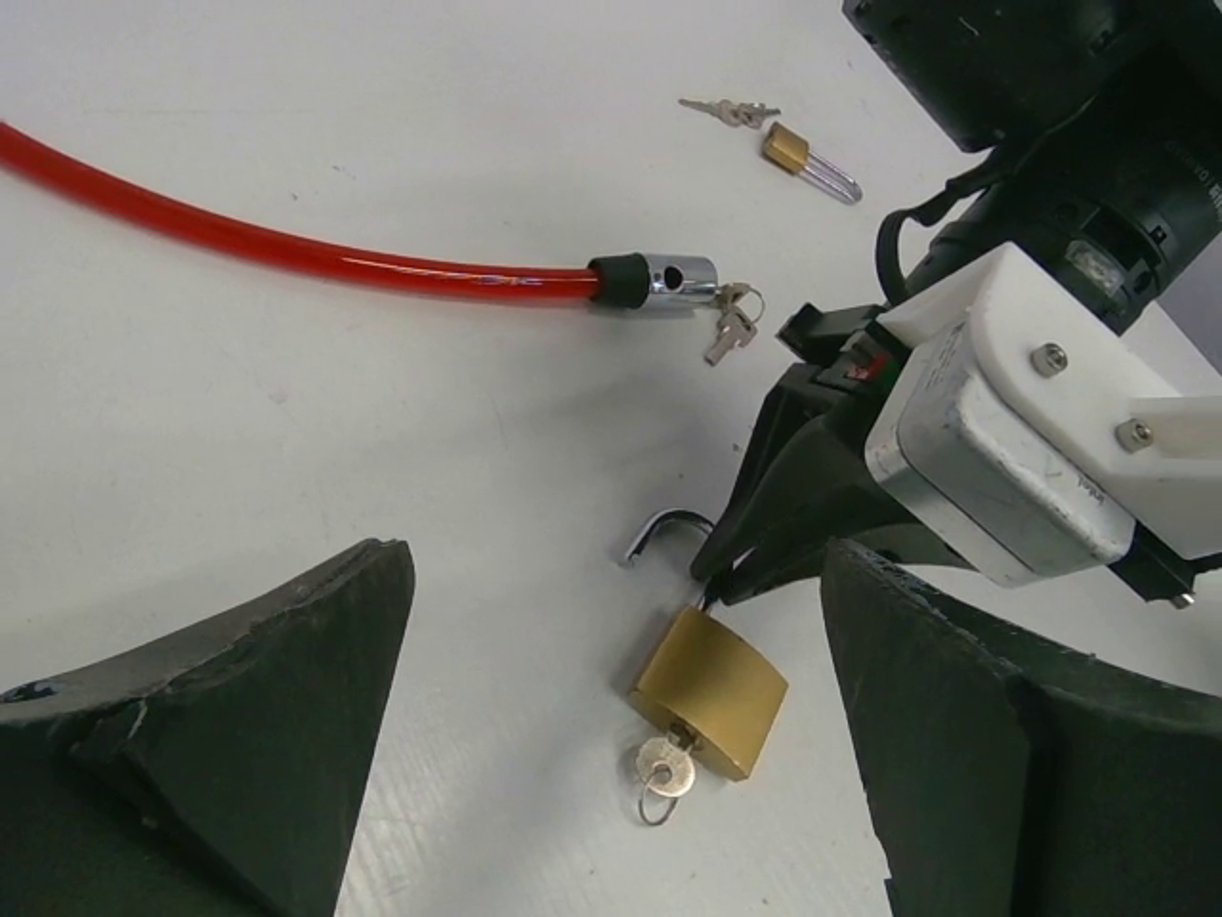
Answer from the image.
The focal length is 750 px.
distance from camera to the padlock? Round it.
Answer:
About 0.25 meters from the camera.
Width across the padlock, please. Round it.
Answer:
That'd be about 0.05 meters.
